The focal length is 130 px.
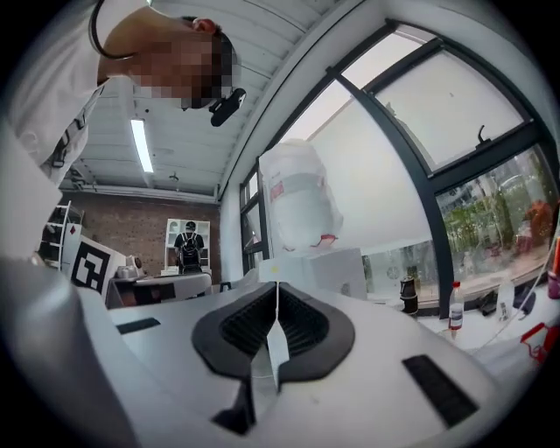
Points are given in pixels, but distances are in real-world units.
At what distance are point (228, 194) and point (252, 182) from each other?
1.951 feet

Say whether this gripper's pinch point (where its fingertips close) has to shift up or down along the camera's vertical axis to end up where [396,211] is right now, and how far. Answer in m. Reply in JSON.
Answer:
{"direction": "up", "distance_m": 0.095}

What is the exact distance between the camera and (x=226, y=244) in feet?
8.908

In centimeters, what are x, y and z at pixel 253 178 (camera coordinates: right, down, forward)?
(-55.1, -83.8, 263.9)

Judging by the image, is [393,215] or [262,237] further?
[262,237]

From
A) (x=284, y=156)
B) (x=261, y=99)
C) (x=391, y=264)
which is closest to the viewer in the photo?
(x=284, y=156)

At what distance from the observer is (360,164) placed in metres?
0.820

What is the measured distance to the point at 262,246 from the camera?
1808mm

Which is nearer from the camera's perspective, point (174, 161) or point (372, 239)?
point (372, 239)

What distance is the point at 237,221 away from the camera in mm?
2618

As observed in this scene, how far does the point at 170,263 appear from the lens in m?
2.377

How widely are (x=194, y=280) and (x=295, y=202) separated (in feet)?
1.181

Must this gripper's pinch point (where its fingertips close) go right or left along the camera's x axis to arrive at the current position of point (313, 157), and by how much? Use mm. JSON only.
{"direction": "right", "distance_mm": 138}

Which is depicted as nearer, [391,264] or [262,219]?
[391,264]

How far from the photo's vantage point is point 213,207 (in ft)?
11.375

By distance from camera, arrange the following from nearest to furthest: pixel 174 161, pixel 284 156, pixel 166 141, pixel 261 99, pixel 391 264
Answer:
pixel 284 156 → pixel 391 264 → pixel 261 99 → pixel 166 141 → pixel 174 161

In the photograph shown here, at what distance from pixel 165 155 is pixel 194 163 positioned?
613 mm

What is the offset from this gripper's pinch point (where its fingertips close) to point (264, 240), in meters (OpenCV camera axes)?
(-0.200, 0.241, 1.660)

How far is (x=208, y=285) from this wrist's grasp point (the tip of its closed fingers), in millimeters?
116

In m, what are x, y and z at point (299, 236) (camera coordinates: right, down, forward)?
(0.065, 0.060, 0.430)

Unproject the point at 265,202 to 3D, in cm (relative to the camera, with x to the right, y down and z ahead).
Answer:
(-21.5, -23.9, 194.9)

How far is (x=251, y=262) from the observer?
7.961 ft

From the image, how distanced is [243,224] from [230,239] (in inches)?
15.66

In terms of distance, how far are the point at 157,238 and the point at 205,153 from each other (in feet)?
7.490

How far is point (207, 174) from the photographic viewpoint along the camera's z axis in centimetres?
280.3

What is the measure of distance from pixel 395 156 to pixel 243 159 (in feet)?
7.252

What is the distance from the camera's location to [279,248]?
1.619 metres
